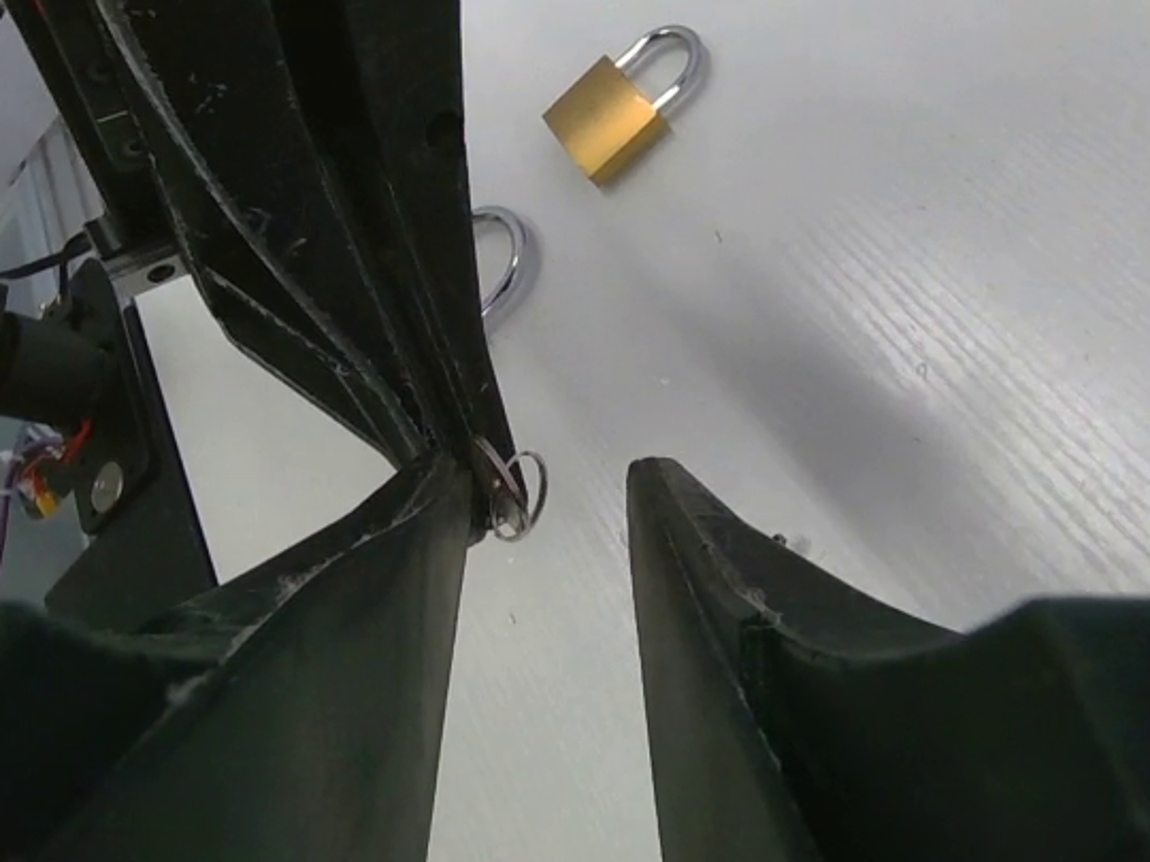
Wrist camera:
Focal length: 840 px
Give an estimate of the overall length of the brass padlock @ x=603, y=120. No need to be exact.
Somewhere around 7cm.
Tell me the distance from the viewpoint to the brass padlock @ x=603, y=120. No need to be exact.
Roughly 35cm from the viewpoint.
